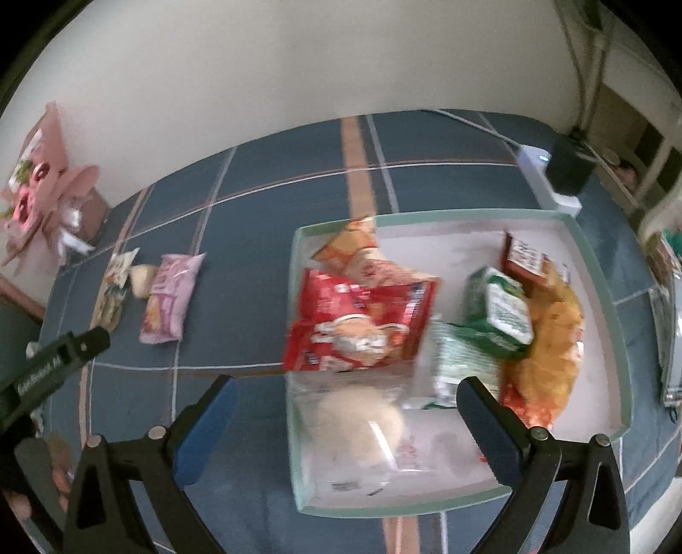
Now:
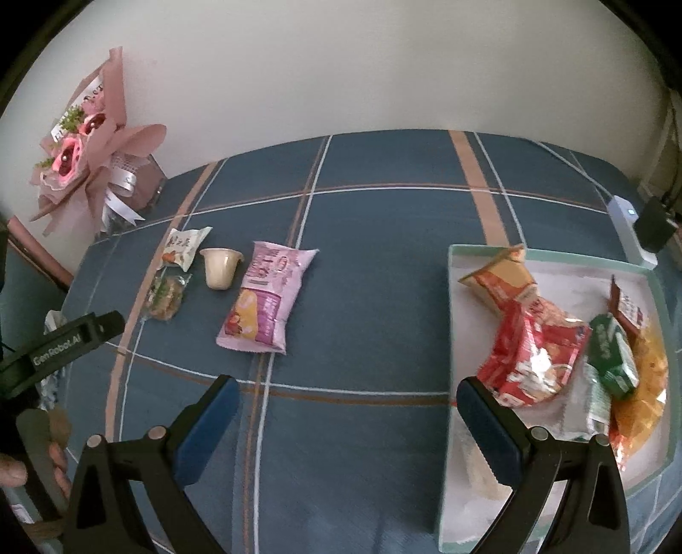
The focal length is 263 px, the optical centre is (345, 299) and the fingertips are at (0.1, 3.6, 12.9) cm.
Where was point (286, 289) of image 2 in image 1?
[179, 289]
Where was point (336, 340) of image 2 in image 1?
[218, 325]
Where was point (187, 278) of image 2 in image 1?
[124, 293]
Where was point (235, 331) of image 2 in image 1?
[148, 328]
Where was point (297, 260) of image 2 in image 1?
[187, 264]
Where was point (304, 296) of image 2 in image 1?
[198, 293]
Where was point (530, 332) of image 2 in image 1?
[343, 294]
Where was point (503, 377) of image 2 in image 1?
[310, 340]
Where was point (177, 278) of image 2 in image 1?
[116, 294]
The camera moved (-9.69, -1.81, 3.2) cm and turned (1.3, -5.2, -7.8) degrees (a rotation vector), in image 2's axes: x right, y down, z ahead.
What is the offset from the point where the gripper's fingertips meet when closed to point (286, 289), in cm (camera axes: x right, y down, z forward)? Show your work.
In image 1: (179, 289)
Lens distortion: too large to triangulate
Depth ≈ 20.9 cm
Right of the camera ≈ -4.8 cm
Down from the camera ≈ -0.9 cm
From the fingertips = (right, down, depth) − fingertips = (-4.8, -0.9, 20.9) − (0.1, 3.6, 12.9) = (-4.9, -4.5, 8.0) cm
Would the fingertips close on that exact spot? no
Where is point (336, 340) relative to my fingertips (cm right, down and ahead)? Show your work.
In image 1: (218, 325)
Lens distortion: too large to triangulate
Depth ≈ 21.2 cm
Right of the camera = (x − centre x) × depth ÷ focal length = (336 − 345) × 21.2 ÷ 263 = -0.7 cm
Down from the camera = (y − centre y) × depth ÷ focal length = (340 − 299) × 21.2 ÷ 263 = 3.3 cm
From the fingertips = (right, down, depth) − fingertips = (-0.7, 3.3, 21.2) − (0.1, 3.6, 12.9) = (-0.8, -0.3, 8.3) cm
Would the fingertips close on that exact spot? no
